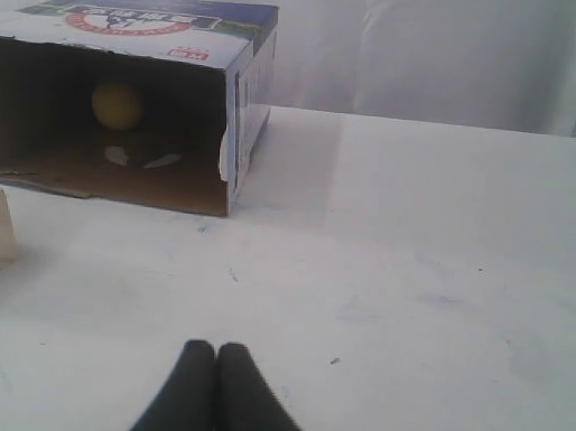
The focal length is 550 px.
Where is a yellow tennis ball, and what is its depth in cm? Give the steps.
Location: (117, 101)
Edge pixels: (92, 106), (142, 106)
Span in the image = 142 - 92 = 50 px
Real span ≈ 5.6 cm
Distance = focal length × real span / span in the image = 550 × 5.6 / 50 = 61.6 cm
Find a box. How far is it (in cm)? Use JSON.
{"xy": [198, 58], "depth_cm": 43.2}
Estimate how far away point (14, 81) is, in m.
0.527
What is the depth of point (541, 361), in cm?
35.5
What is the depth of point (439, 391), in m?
0.332
